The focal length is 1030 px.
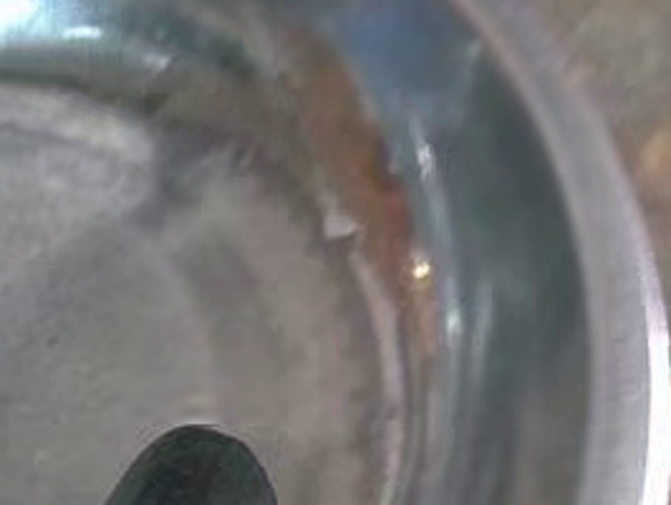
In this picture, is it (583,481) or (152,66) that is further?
(152,66)

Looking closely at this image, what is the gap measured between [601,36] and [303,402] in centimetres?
8.7

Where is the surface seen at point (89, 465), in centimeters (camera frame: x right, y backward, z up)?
(-2.9, -12.4, -2.6)

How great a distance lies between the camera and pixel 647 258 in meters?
0.108

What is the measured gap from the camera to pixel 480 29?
5.01 inches

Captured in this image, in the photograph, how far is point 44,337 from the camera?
13.8 cm

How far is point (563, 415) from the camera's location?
0.096 m

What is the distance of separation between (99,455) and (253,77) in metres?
0.059

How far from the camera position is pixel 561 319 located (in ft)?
0.344

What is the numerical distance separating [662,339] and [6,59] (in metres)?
0.110

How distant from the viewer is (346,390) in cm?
12.4

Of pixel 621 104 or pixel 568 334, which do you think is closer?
pixel 568 334

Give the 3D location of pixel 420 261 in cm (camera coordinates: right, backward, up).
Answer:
(1.1, -12.8, -0.1)

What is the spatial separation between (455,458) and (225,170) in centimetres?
6.1

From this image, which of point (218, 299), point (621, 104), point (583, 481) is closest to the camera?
point (583, 481)

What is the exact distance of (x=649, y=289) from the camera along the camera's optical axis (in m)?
0.104

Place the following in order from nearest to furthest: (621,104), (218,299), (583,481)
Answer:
(583,481)
(218,299)
(621,104)

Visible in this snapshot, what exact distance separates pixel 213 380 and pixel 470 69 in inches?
1.97

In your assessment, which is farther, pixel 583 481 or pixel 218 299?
pixel 218 299

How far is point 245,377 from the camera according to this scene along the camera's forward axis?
0.130 m

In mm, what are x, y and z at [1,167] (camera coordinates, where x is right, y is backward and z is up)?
(-48, -158, 12)

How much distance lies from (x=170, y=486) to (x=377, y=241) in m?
0.058

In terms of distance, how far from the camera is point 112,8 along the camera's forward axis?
0.160 meters
